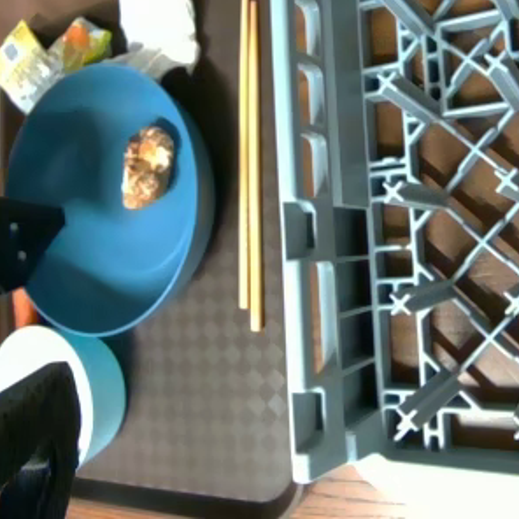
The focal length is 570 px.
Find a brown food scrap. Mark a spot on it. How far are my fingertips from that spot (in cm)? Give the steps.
Where the fingertips would meet: pixel (338, 409), depth ≈ 9.5 cm
Brown food scrap: pixel (148, 158), depth ≈ 43.1 cm
Forward = object depth - fingertip depth = 43.1 - 9.5 = 33.6 cm
Right of the fingertips ≈ -14.5 cm
Down from the fingertips ≈ -6.7 cm
Distance = √(forward² + right² + down²) = √(33.6² + (-14.5)² + (-6.7)²) = 37.2 cm
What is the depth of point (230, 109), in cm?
42.5
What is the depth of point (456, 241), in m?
0.34
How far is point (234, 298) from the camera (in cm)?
41.4
